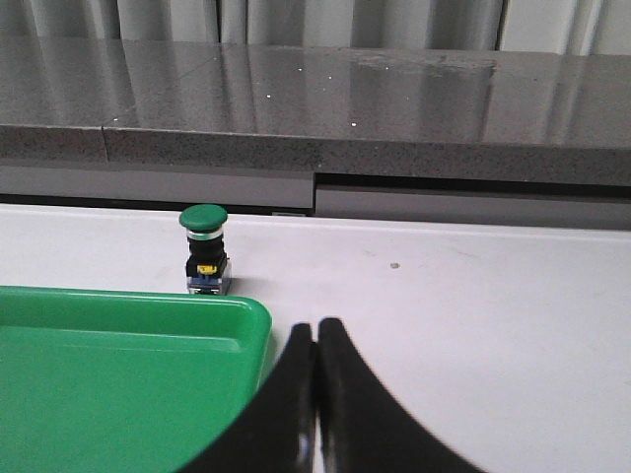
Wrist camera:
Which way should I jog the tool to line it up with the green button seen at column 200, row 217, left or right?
Left

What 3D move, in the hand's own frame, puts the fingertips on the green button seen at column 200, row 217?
Left 3.7 inches, down 2.3 inches, forward 10.4 inches

